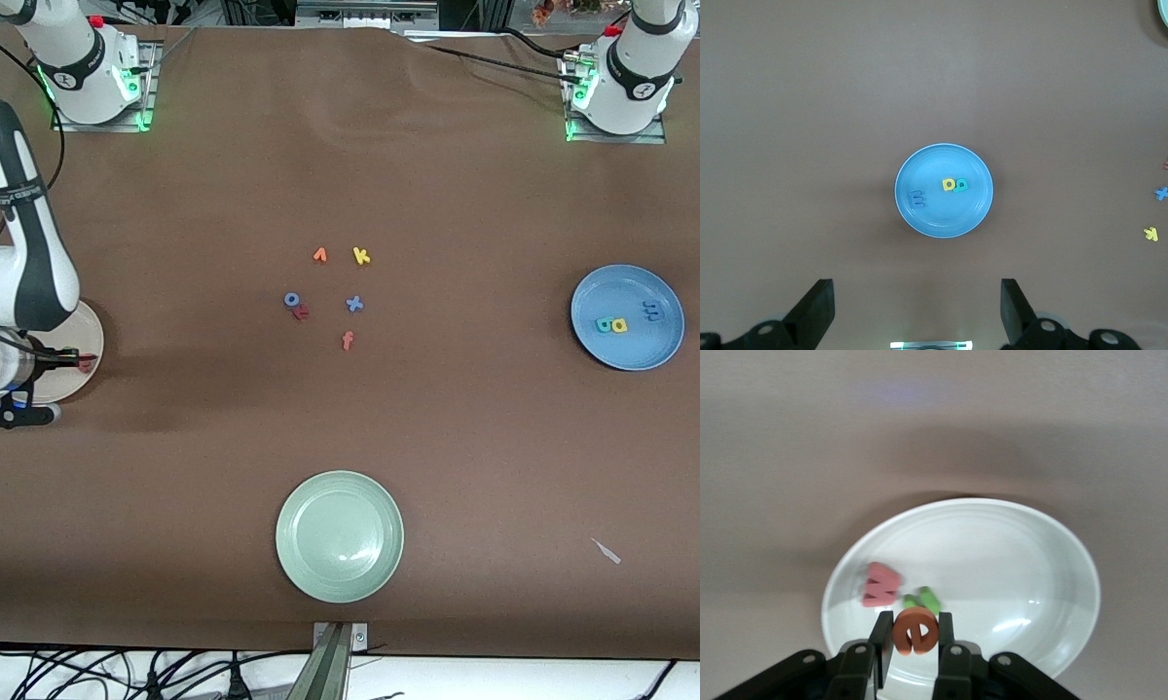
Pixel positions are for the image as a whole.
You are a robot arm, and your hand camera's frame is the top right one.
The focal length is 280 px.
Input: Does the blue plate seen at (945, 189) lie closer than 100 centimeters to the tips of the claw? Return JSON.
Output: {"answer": true}
